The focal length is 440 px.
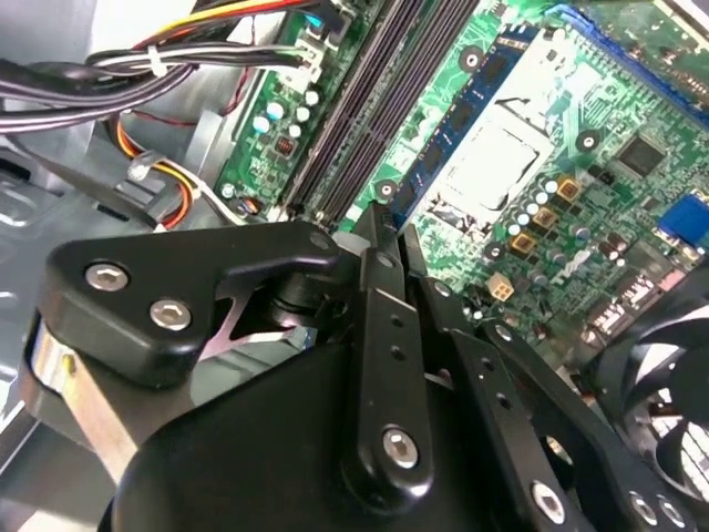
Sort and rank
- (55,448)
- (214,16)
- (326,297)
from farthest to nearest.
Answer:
(55,448), (214,16), (326,297)

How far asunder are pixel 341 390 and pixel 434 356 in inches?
1.29

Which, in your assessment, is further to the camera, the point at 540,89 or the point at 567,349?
the point at 567,349

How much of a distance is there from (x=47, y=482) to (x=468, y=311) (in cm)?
22.7

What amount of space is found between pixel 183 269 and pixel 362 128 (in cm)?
15.5

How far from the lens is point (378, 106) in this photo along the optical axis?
21.1cm

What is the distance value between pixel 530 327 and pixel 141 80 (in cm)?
25.5

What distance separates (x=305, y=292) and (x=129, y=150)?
142 millimetres

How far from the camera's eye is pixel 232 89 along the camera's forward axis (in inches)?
8.73

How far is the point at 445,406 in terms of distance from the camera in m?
0.09

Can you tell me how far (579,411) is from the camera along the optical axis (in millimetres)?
99

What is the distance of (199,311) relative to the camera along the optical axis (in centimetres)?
7.5

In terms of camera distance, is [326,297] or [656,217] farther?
[656,217]

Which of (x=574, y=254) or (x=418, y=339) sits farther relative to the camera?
(x=574, y=254)

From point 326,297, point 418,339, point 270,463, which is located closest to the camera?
point 270,463

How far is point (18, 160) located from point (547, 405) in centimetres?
27.5

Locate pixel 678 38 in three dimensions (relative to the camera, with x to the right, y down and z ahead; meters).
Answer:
(0.109, -0.075, 0.145)

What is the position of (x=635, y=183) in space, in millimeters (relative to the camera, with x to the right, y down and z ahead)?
(152, -43, 234)

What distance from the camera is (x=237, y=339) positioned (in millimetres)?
99

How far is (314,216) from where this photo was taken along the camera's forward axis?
0.24 meters

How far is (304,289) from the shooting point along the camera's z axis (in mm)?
108

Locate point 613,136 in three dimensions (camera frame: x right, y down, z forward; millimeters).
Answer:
(133, -65, 222)

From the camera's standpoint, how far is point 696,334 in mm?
192
